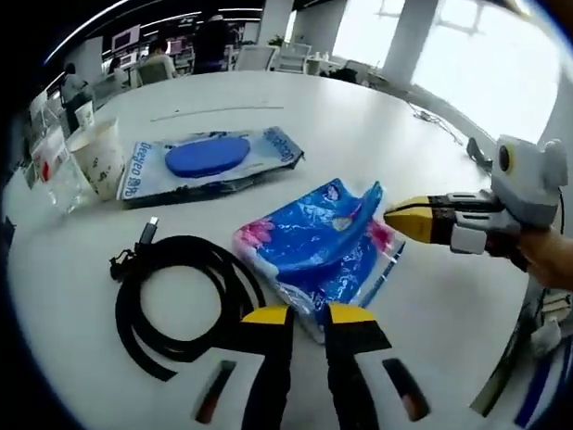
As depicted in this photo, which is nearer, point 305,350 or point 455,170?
point 305,350

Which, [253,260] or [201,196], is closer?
[253,260]

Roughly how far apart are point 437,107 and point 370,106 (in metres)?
1.86

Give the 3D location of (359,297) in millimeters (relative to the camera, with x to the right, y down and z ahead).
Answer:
(55, 63, 133)

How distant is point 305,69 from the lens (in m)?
2.50

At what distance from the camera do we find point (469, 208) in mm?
123

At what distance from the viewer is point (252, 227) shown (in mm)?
147

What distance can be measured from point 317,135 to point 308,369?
1.024 ft

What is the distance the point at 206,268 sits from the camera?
135mm

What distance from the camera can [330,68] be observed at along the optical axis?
236.3 cm

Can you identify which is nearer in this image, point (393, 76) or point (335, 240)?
point (335, 240)

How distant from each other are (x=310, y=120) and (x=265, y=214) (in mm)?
253

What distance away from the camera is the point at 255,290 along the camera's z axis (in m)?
0.13

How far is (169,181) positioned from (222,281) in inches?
4.91

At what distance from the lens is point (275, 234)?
14.6 cm

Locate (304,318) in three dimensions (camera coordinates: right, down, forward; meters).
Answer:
(0.011, 0.067, 0.115)

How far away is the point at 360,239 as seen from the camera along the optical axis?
0.15 meters
